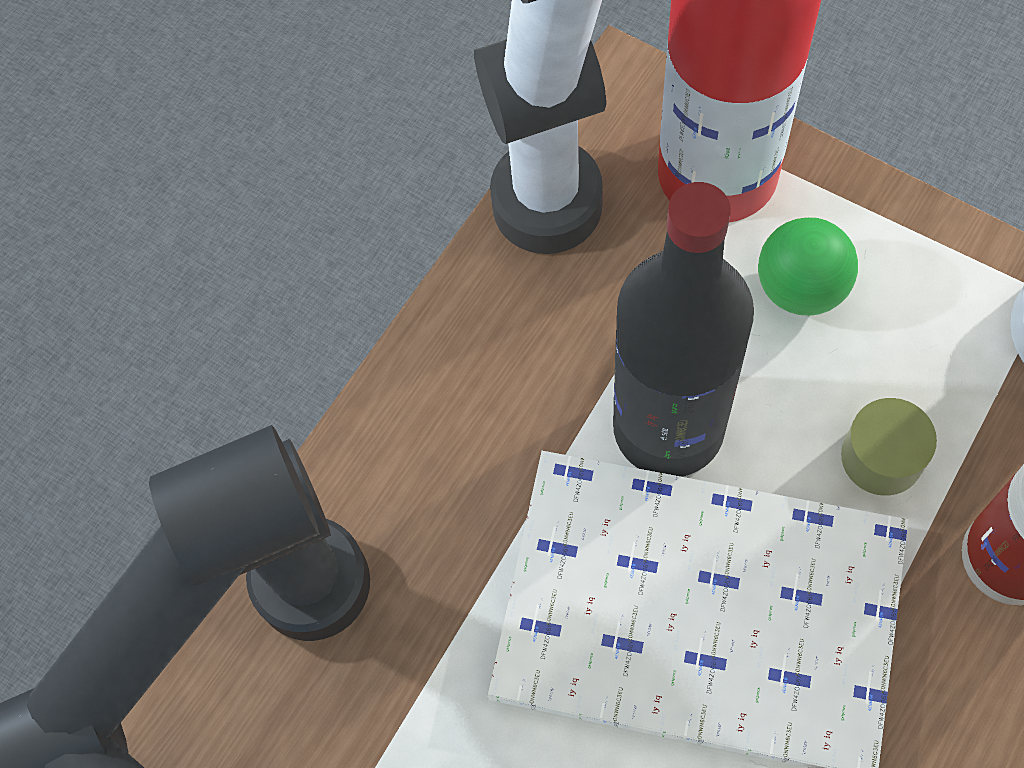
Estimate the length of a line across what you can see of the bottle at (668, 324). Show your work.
Actual size: about 7.3 cm
Edge pixels: (617, 314), (747, 340)
Apparent size = sqrt((747 - 617)^2 + (340 - 314)^2) = 133 px
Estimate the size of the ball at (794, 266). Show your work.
Actual size: about 6.5 cm
Edge pixels: (758, 266), (857, 266)
Apparent size = 857 - 758 = 99 px
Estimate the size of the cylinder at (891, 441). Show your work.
Actual size: about 6.4 cm
Edge pixels: (867, 491), (910, 403)
Apparent size = sqrt((910 - 867)^2 + (491 - 403)^2) = 98 px
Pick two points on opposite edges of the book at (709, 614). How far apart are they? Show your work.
Actual size: about 24.1 cm
Edge pixels: (513, 578), (892, 649)
Apparent size = sqrt((892 - 513)^2 + (649 - 578)^2) = 386 px
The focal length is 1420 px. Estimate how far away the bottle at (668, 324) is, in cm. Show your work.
Depth = focal length * actual size / apparent size = 1420 * 7.3 / 133 = 77.9 cm
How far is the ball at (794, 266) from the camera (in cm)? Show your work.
Depth = focal length * actual size / apparent size = 1420 * 6.5 / 99 = 93.2 cm
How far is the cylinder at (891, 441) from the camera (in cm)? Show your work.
Depth = focal length * actual size / apparent size = 1420 * 6.4 / 98 = 92.7 cm
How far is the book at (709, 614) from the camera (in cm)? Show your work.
Depth = focal length * actual size / apparent size = 1420 * 24.1 / 386 = 88.7 cm
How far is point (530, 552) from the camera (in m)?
0.920
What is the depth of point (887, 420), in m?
0.918
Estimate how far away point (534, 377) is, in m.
0.984
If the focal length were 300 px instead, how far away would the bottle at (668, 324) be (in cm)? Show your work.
Depth = focal length * actual size / apparent size = 300 * 7.3 / 133 = 16.5 cm
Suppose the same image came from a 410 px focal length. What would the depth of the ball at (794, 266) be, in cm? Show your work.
Depth = focal length * actual size / apparent size = 410 * 6.5 / 99 = 26.9 cm
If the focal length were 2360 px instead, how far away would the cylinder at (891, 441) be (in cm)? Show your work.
Depth = focal length * actual size / apparent size = 2360 * 6.4 / 98 = 154.1 cm
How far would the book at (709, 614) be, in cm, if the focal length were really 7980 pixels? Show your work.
Depth = focal length * actual size / apparent size = 7980 * 24.1 / 386 = 498.2 cm
